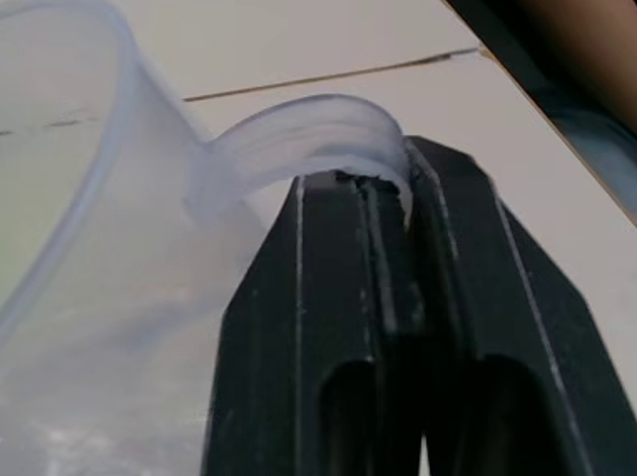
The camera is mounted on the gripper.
Subtracting the depth of point 514,231 from that of point 261,137 gives 24mm.
Subtracting the depth of point 560,303 from that of point 405,142 gives 22mm.
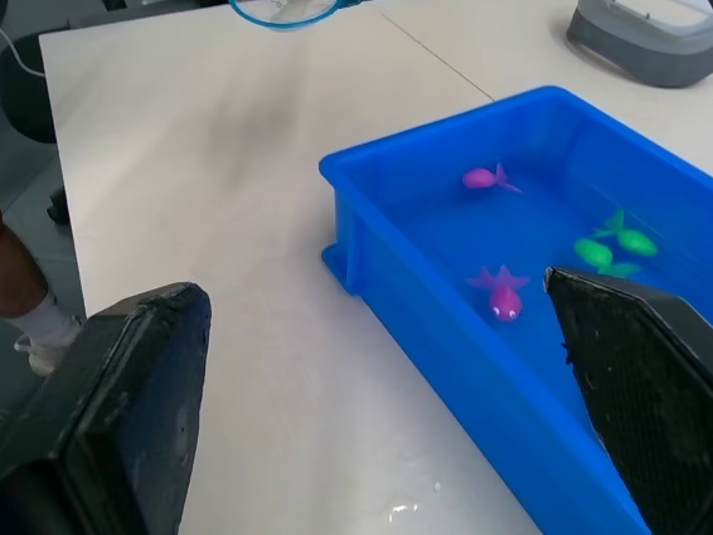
Subtracting the depth of point 188,291 from that of point 568,174 gives 271mm.
Subtracting the depth of point 484,424 from that of point 139,209 gives 114mm.
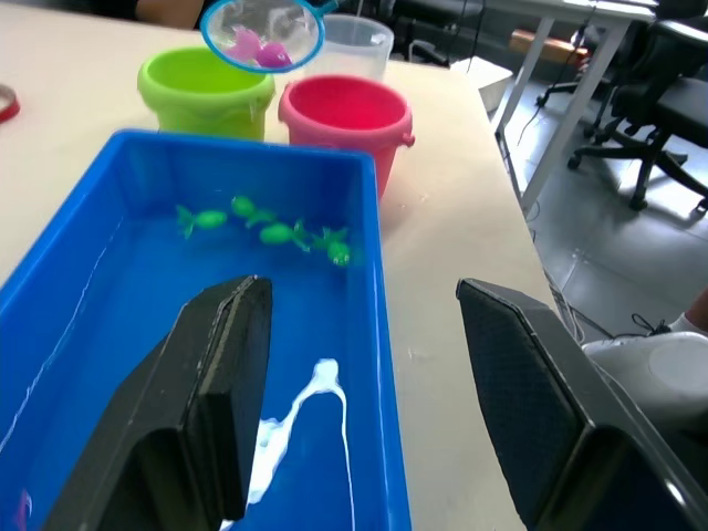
Subtracting the depth of point 517,326 from that of point 444,250 gives 312mm.
Subtracting the depth of point 28,295 from that of point 155,69 gives 160mm.
